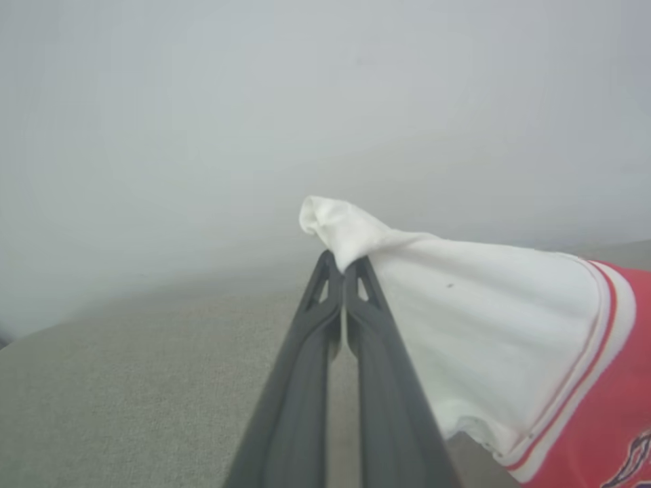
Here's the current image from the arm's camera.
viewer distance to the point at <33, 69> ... 15.7 in
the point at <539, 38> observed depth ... 16.0 in
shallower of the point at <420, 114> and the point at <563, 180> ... the point at <420, 114>
